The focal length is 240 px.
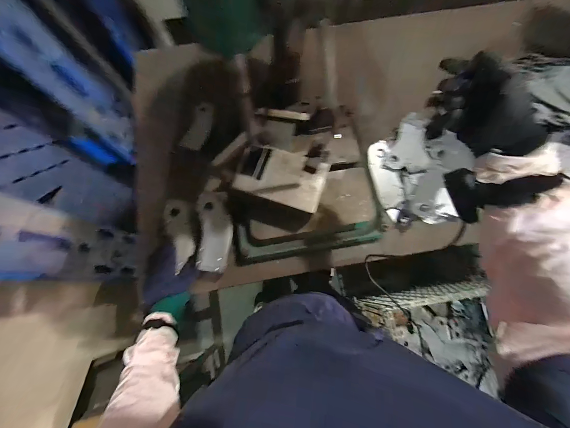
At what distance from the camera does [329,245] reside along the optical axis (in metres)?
0.589

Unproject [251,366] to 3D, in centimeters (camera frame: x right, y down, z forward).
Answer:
(-3.4, 15.7, 24.8)

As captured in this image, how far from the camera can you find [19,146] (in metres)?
0.606

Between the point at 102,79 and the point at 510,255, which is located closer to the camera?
the point at 510,255

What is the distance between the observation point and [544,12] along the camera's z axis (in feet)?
2.578

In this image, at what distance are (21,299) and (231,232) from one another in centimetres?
56.5

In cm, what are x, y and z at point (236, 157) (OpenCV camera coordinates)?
(-10.5, -12.2, 51.7)

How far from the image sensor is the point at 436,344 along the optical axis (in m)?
1.082

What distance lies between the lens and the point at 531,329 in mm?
257

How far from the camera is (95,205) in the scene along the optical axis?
848 mm

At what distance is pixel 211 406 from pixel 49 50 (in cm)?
83.6

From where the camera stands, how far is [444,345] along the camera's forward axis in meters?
1.058

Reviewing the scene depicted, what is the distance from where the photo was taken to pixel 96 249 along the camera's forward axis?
0.685 m

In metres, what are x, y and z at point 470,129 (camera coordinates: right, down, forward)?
(0.232, -0.106, 0.301)

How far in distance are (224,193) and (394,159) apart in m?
0.456

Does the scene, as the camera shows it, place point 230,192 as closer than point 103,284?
Yes

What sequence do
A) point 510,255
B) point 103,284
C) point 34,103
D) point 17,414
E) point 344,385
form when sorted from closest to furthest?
point 344,385 → point 510,255 → point 17,414 → point 34,103 → point 103,284

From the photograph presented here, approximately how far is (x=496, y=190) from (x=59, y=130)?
3.413ft

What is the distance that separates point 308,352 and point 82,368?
36.00 inches

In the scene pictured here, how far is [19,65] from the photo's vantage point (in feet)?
1.728

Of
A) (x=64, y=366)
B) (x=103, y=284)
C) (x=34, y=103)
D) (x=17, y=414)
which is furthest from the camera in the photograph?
(x=103, y=284)

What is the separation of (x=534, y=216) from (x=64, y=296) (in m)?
1.039

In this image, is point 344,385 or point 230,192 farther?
point 230,192
